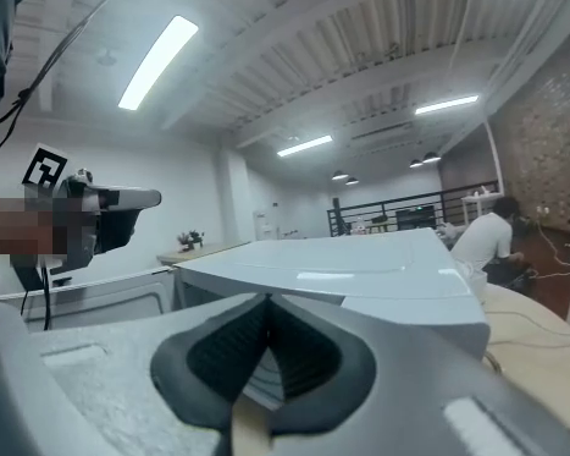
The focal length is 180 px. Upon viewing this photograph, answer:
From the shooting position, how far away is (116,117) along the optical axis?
1662 millimetres

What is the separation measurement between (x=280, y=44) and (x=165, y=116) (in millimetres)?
1785

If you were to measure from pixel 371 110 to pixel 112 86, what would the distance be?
4437mm

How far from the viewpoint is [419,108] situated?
7.433 feet

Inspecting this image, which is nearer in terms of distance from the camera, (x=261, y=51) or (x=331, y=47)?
(x=261, y=51)

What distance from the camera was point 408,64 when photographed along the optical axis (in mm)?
1689

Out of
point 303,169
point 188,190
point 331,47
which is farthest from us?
point 303,169

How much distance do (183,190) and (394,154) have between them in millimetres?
4972

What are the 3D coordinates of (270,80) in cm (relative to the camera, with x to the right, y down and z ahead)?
(-16.3, -199.5, 204.7)

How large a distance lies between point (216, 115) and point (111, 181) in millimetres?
1938

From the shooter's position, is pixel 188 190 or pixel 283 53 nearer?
pixel 283 53

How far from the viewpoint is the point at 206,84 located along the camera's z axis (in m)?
1.536

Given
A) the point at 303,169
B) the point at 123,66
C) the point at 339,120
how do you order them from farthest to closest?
the point at 303,169 > the point at 339,120 > the point at 123,66

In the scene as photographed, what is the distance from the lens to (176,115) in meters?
1.920

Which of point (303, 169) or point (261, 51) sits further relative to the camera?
point (303, 169)

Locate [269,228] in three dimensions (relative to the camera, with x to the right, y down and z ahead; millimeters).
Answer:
(-351, 3, 4128)

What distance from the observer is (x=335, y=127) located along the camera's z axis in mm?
3972

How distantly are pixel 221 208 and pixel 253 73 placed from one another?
2.354 m

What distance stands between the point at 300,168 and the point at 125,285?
5.379 metres

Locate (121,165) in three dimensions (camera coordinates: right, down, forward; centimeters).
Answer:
(-216.9, -78.0, 183.2)

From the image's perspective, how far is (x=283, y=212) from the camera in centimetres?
501.4

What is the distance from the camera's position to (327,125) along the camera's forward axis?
3.790 metres

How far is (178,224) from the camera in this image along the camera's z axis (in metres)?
2.623
